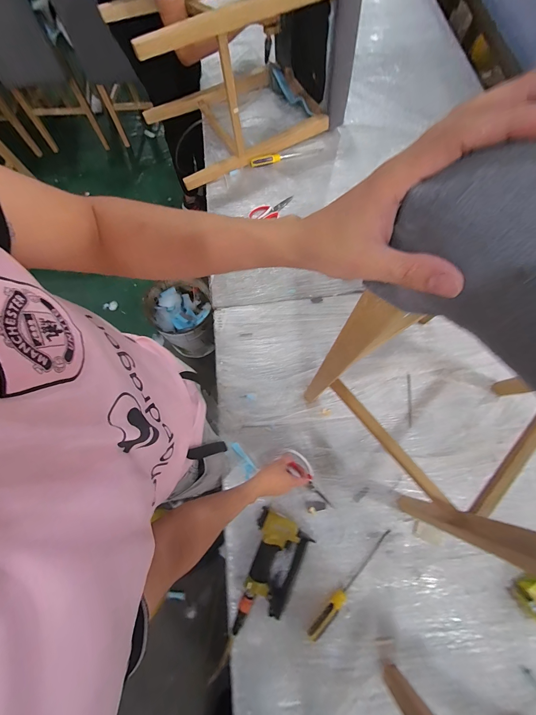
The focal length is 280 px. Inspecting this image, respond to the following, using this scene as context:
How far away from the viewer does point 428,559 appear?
0.68 metres

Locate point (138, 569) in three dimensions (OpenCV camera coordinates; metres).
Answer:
(-0.106, 0.173, 0.231)

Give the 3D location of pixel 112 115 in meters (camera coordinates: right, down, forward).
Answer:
(-1.003, -1.563, 1.823)

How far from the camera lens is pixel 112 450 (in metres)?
0.23

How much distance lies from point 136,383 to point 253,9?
3.466ft

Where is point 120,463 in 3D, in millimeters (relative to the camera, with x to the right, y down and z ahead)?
(-124, 88, 236)

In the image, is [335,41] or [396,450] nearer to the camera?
[396,450]

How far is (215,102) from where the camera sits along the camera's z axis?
115.4 cm

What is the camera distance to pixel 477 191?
0.503ft

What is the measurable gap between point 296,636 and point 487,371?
0.84 meters

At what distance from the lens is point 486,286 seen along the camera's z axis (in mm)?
164

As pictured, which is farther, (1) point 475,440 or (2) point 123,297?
(2) point 123,297

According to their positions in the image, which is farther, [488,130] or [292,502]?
[292,502]

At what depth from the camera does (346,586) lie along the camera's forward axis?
661mm

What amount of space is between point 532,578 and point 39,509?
3.236ft

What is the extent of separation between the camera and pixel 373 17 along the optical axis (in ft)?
4.68

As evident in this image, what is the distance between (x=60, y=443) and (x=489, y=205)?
0.28 metres

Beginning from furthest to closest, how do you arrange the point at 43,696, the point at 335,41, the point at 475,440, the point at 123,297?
the point at 123,297, the point at 335,41, the point at 475,440, the point at 43,696

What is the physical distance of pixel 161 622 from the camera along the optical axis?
4.192 feet

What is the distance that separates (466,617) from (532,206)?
2.942 feet

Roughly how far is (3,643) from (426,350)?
92.0 centimetres

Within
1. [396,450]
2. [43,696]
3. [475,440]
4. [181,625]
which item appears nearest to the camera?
[43,696]

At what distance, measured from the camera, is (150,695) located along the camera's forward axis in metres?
1.13
